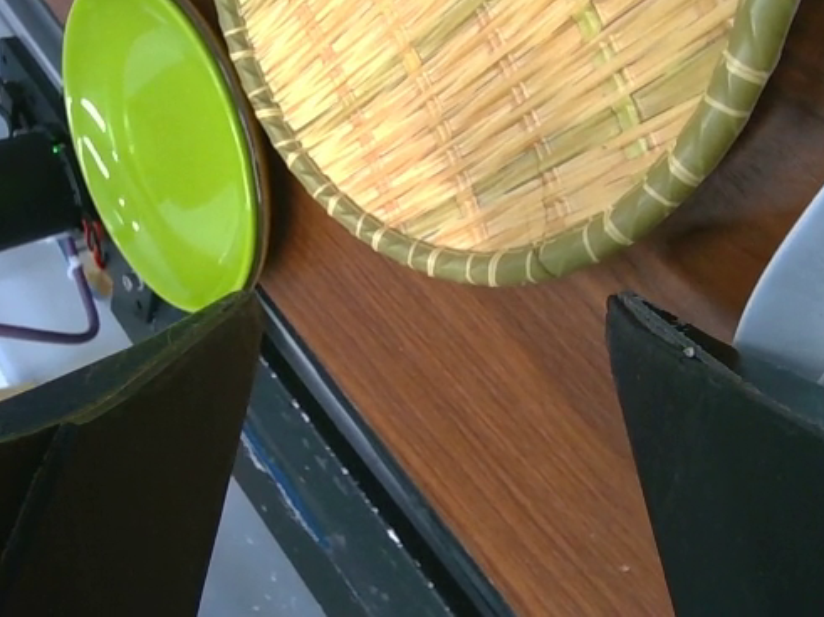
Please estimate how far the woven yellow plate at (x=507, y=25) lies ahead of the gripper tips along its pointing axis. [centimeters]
Roughly 5.9 cm ahead of the tips.
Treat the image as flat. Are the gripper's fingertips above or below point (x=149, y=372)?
In the image, the gripper's fingertips are above point (x=149, y=372).
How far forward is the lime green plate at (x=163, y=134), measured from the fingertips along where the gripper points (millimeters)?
The lime green plate at (x=163, y=134): 146 mm.
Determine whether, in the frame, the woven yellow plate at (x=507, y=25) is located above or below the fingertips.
In the frame, the woven yellow plate at (x=507, y=25) is above the fingertips.
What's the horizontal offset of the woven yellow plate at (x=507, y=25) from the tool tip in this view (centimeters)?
1.9 cm to the right, roughly.
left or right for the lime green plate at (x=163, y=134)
Left, judging by the image.
